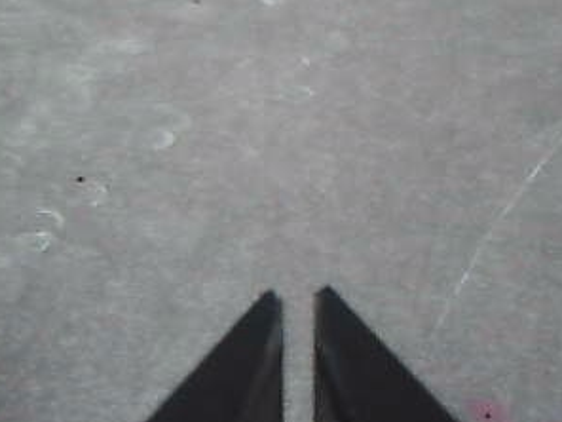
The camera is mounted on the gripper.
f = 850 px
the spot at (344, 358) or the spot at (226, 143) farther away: spot at (226, 143)
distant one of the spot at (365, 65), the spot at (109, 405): spot at (365, 65)
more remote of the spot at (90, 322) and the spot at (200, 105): spot at (200, 105)
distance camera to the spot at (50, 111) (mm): 358
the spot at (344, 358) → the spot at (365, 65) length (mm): 318
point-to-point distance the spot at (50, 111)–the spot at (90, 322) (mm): 119
